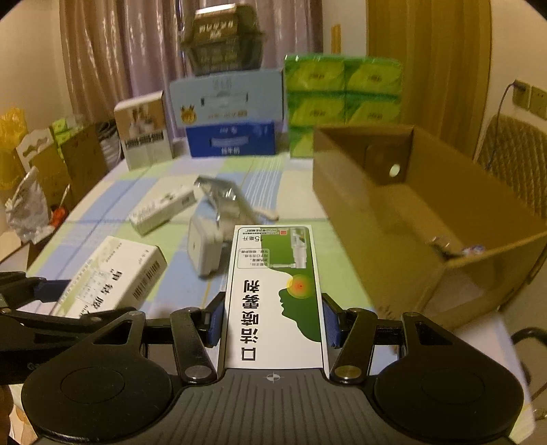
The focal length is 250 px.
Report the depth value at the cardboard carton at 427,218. About 0.389 m
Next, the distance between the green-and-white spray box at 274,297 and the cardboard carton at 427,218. About 0.384 m
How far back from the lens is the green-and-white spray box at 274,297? About 0.121 m
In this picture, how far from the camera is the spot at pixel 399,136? About 0.410 m
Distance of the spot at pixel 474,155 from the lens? About 0.719 m
